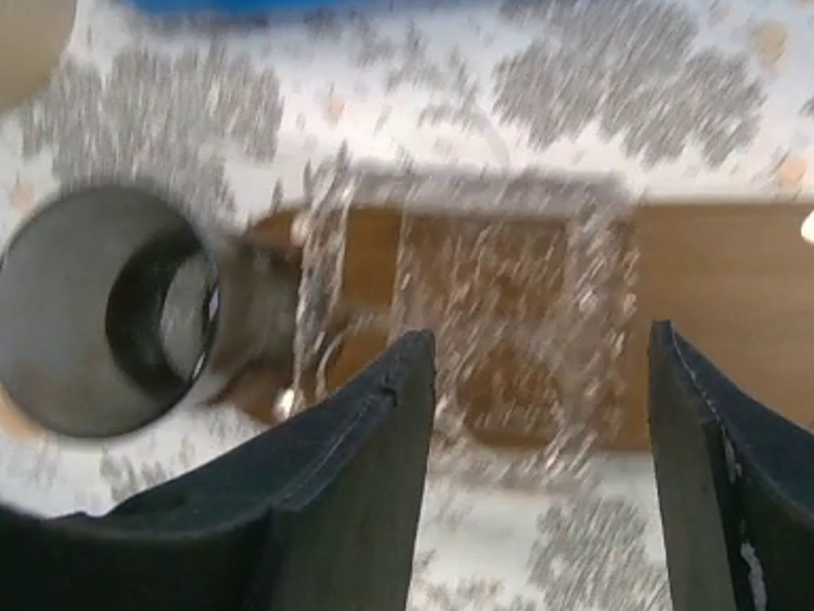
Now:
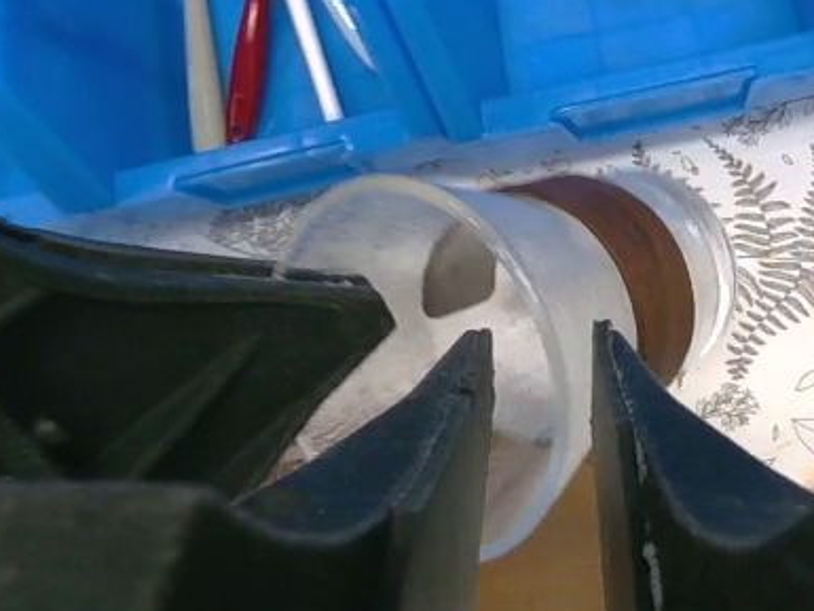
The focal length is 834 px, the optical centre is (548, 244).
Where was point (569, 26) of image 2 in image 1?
out of view
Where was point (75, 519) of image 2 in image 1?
on the gripper
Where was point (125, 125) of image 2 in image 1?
out of view
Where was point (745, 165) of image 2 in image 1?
out of view
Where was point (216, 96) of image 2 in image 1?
out of view
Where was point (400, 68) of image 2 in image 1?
out of view
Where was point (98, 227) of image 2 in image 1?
out of view
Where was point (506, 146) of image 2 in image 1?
out of view
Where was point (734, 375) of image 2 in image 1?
out of view
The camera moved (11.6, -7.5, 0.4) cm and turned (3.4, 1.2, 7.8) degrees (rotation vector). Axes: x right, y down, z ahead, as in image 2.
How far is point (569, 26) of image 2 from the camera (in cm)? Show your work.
In image 1: out of view, so can't triangulate
Depth by eye ≈ 36.3 cm
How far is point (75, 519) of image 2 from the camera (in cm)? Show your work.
In image 1: it moves with the camera, so can't triangulate
Depth by eye ≈ 3.4 cm
